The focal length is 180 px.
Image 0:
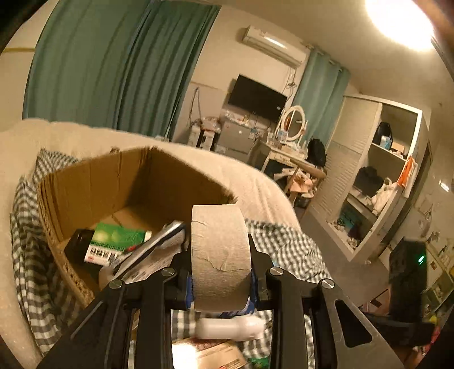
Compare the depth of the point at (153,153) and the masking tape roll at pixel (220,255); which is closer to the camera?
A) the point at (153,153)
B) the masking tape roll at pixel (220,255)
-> B
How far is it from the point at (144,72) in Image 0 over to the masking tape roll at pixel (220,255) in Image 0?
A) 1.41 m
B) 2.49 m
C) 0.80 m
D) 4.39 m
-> B
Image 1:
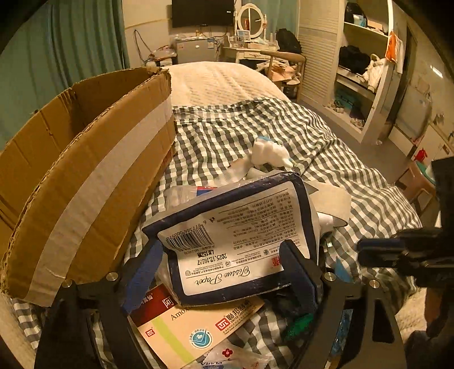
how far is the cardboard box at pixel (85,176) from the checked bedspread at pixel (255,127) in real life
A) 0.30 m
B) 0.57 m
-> A
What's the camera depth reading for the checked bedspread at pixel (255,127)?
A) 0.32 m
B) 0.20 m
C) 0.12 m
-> A
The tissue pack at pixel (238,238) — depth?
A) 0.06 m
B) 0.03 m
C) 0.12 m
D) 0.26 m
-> C
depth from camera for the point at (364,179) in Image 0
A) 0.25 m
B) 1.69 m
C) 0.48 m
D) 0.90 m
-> B
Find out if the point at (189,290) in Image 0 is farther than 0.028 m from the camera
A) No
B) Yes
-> B
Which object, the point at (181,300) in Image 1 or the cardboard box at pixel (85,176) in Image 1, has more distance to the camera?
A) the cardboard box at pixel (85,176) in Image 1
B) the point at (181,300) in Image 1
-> B
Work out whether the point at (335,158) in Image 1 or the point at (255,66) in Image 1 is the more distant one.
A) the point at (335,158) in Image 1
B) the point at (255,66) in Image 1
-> B
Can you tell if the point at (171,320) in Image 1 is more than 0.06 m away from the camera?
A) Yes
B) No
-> A
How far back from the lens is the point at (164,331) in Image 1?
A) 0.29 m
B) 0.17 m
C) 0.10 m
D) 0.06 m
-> C
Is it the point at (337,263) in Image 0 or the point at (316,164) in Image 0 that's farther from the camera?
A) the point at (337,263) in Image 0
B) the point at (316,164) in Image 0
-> B
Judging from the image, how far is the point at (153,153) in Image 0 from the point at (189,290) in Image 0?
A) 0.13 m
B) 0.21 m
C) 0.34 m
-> C
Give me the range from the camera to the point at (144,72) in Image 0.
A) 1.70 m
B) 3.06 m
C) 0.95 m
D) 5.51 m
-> A
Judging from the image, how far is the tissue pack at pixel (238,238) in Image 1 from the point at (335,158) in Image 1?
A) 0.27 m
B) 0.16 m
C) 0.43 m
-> A
